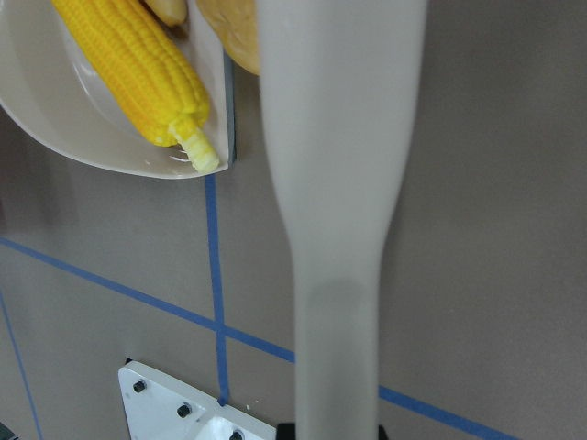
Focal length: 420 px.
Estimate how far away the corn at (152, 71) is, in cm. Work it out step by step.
Physical size ~ 4.9 cm
Opposite edges: (114, 97), (181, 52)
Size in the image = sqrt((181 - 114)**2 + (97 - 52)**2) = 81 px
Depth = focal length * physical size / size in the image = 420 * 4.9 / 81 = 25.4 cm
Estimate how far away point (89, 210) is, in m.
0.40
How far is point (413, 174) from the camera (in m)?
0.23
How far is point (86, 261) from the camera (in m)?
0.43
